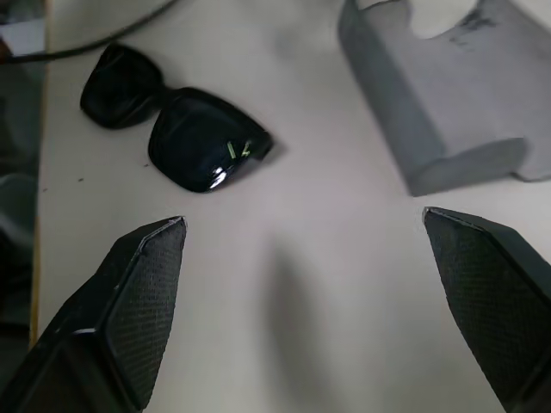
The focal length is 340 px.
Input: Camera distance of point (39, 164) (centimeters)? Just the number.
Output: 19.6
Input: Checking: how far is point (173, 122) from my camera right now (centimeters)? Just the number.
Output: 19.0
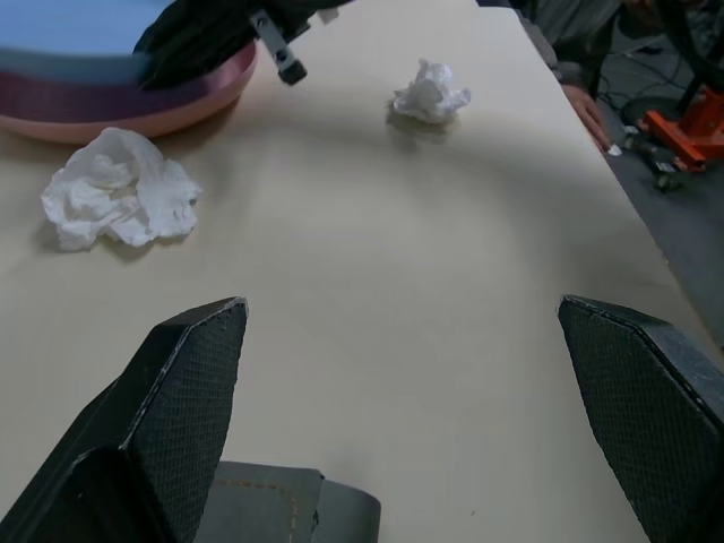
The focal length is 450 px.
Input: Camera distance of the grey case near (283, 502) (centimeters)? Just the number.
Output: 11.3
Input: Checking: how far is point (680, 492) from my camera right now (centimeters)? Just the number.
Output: 6.3
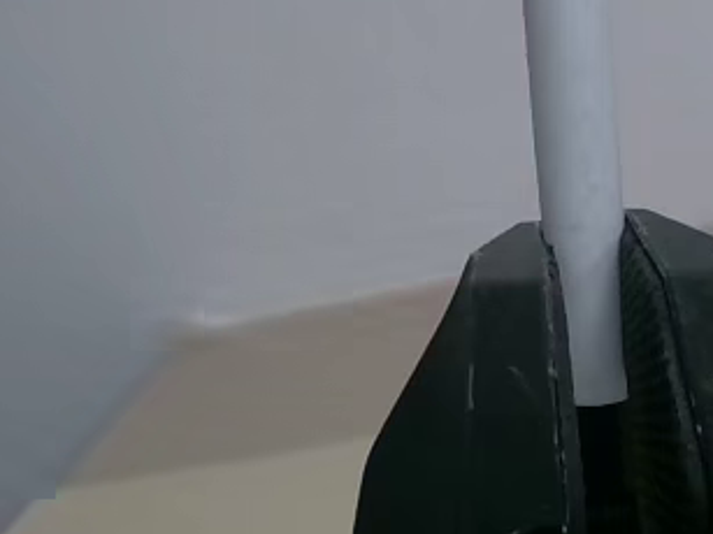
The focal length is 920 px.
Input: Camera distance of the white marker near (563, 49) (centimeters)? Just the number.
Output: 8.8
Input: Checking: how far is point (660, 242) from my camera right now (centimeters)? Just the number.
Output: 8.1
